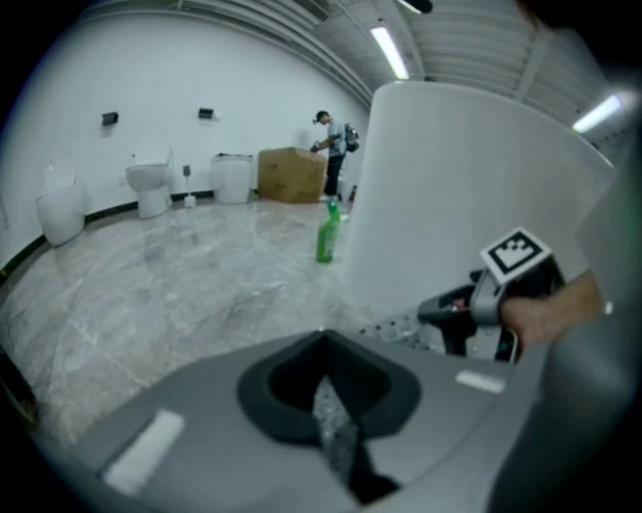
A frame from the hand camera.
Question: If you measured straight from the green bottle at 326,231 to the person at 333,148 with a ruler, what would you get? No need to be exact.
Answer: Approximately 2.13 m.

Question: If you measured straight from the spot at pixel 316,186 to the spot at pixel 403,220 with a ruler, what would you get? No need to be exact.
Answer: Approximately 1.82 m.

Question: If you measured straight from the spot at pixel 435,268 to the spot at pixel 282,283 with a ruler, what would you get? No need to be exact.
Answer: Approximately 0.40 m.

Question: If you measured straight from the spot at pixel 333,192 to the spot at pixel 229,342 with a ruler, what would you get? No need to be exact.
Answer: Approximately 2.48 m.

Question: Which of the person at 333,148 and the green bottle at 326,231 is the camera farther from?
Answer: The person is further away.

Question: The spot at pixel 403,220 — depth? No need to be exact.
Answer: Estimated at 0.30 m.

